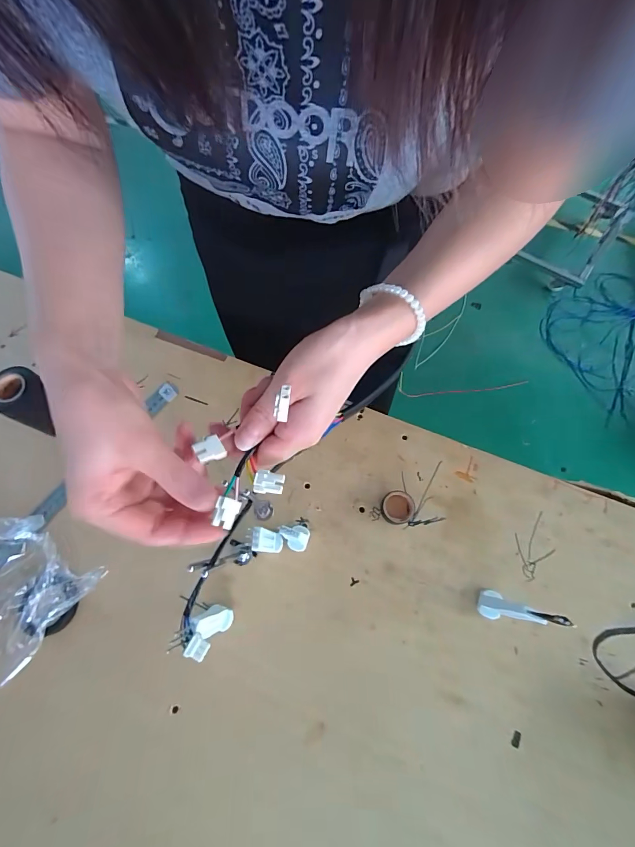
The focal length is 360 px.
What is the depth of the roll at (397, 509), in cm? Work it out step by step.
Edge pixels: (380, 507), (415, 507)
Physical span: about 4.3 cm
Apparent span = 415 - 380 = 35 px
Distance = focal length * physical span / apparent span = 360 * 4.3 / 35 = 44.2 cm
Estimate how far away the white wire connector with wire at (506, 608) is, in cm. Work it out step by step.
Edge pixels: (478, 592), (573, 627)
Physical span: about 9.5 cm
Apparent span = sqrt((573 - 478)^2 + (627 - 592)^2) = 101 px
Distance = focal length * physical span / apparent span = 360 * 9.5 / 101 = 33.9 cm
